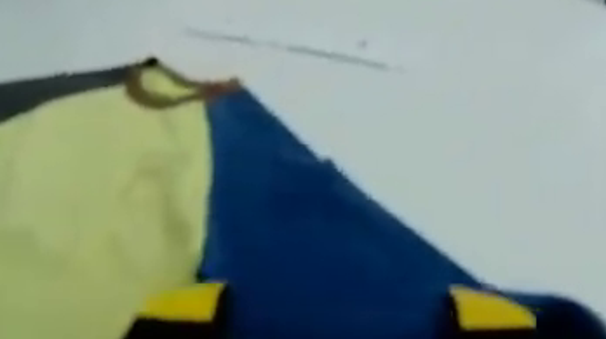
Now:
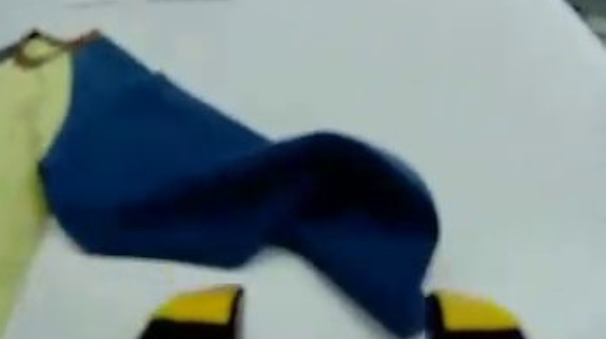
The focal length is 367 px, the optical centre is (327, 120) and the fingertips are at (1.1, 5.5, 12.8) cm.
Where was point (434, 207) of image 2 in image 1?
out of view
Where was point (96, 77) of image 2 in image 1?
[241, 144]
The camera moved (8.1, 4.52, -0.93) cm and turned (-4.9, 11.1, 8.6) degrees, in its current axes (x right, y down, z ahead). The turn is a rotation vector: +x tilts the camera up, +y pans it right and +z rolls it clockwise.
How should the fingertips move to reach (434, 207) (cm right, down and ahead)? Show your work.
In image 1: out of view, so can't triangulate
Depth by eye ≈ 14.6 cm
Right of the camera ≈ 4.5 cm
Down from the camera ≈ 3.6 cm
Offset = (right, down, depth) - fingertips = (4.5, 3.6, 14.6) - (1.1, 5.5, 12.8) = (3.4, -1.9, 1.8) cm
Would closing now pinch that exact spot? no
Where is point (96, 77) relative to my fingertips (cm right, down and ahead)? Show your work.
In image 1: (241, 144)
Lens distortion: too large to triangulate
Depth by eye ≈ 26.2 cm
Right of the camera ≈ -19.4 cm
Down from the camera ≈ -3.7 cm
Offset = (right, down, depth) - fingertips = (-19.4, -3.7, 26.2) - (1.1, 5.5, 12.8) = (-20.5, -9.2, 13.4) cm
Would closing now pinch that exact spot? no
